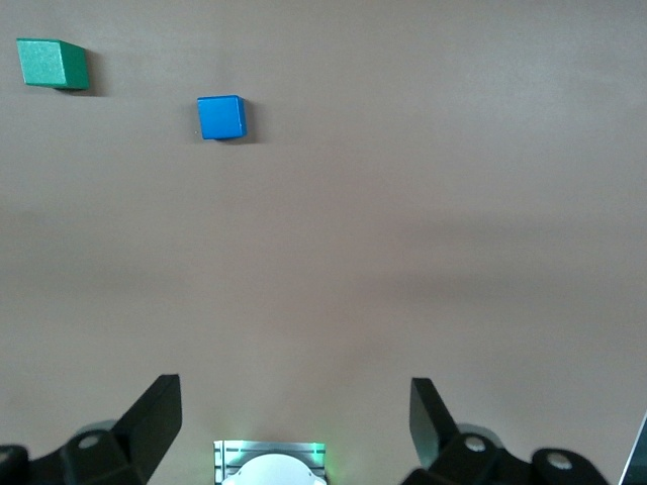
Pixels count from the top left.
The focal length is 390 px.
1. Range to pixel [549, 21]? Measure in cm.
50.6
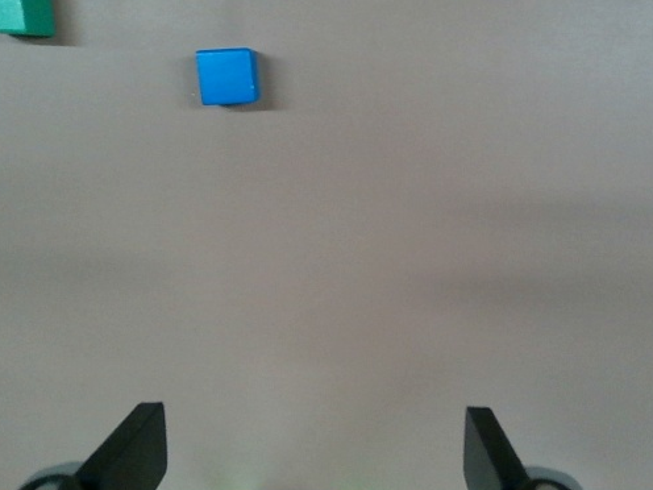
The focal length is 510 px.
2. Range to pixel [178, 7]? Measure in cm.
50.3
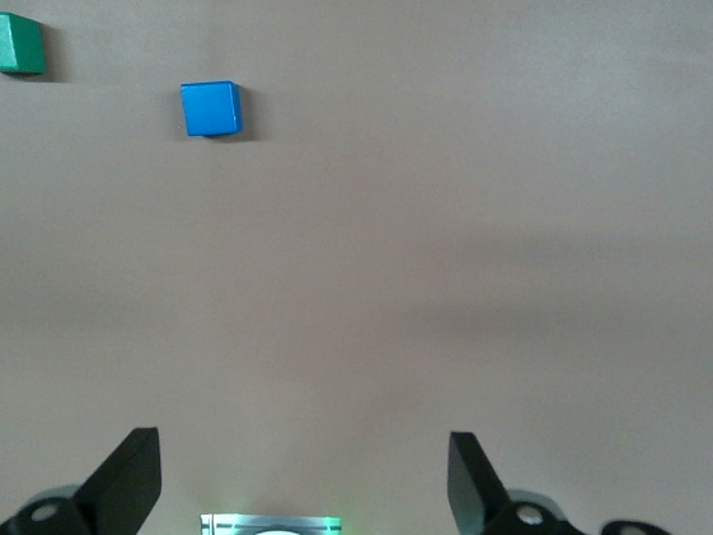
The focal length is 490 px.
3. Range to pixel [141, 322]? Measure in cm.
58.6
